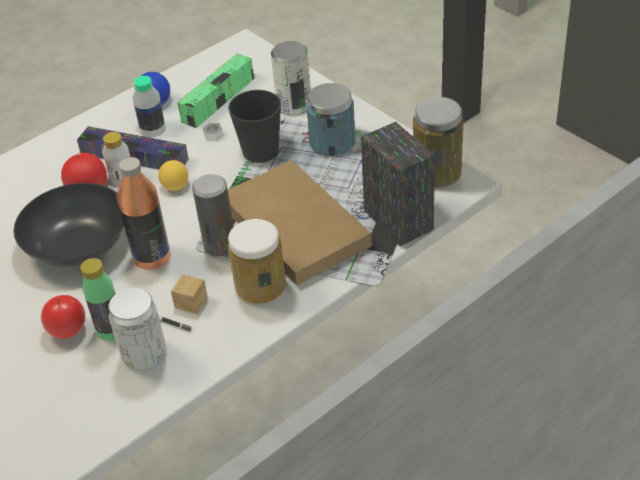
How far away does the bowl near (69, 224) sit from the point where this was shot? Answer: 1.74 m
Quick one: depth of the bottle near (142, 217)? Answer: 1.58 m
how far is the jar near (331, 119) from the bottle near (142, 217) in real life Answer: 0.38 m
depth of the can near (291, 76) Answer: 1.86 m
